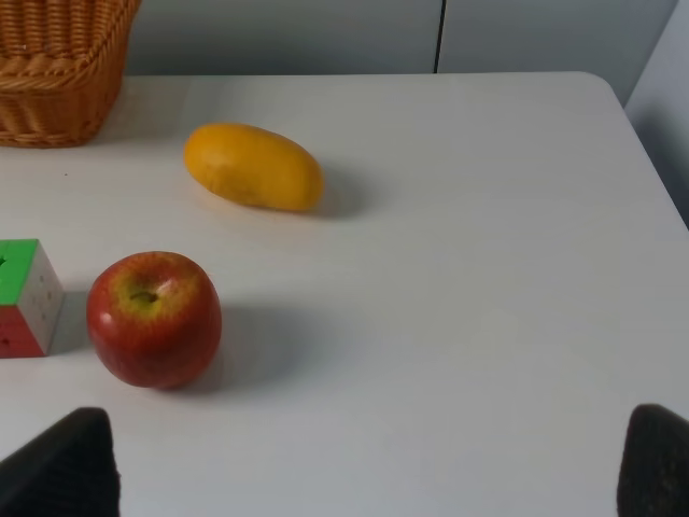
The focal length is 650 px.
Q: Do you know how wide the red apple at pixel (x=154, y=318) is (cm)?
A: 7.5 cm
